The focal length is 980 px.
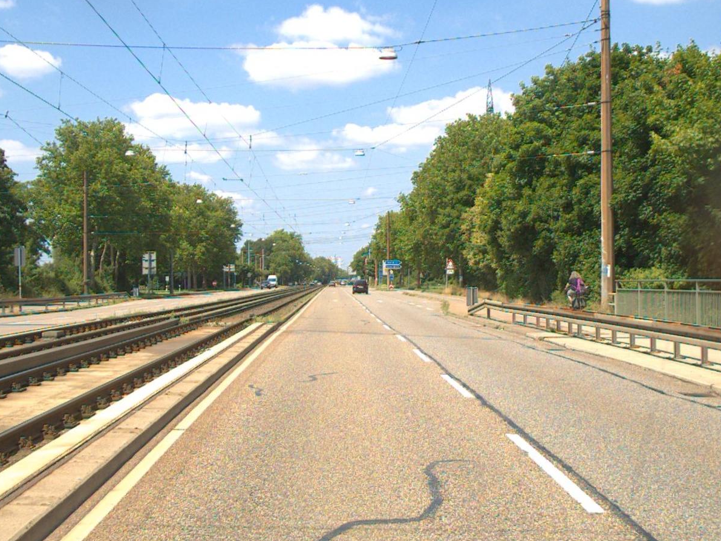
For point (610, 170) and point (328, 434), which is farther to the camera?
point (610, 170)

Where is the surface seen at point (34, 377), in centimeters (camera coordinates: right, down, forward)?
(-458, 144, 1368)

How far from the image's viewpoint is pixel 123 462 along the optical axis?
25.3ft

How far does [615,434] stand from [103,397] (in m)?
5.68

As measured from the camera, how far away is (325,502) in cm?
654

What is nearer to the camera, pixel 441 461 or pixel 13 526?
pixel 13 526

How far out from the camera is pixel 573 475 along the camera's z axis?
759cm

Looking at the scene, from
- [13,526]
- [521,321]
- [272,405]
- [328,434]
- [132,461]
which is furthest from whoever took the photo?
[521,321]

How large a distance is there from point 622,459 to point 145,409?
4722mm

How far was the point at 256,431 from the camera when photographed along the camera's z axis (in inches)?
372

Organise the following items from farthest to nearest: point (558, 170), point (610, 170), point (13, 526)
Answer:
point (558, 170), point (610, 170), point (13, 526)

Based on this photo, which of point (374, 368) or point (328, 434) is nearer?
point (328, 434)

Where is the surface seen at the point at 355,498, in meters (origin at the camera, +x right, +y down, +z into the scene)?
(-0.03, 1.50, 6.74)

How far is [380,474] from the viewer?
7483 millimetres

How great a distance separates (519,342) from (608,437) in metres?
13.4

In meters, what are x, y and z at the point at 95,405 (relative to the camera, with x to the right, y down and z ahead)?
(-2.98, 1.45, 10.98)

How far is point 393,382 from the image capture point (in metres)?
14.0

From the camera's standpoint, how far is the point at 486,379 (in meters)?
14.6

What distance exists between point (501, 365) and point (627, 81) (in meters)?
29.6

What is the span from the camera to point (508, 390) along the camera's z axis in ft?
43.3

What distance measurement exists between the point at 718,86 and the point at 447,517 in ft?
89.8

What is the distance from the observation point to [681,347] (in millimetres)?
17898

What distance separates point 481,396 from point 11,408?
5739 millimetres
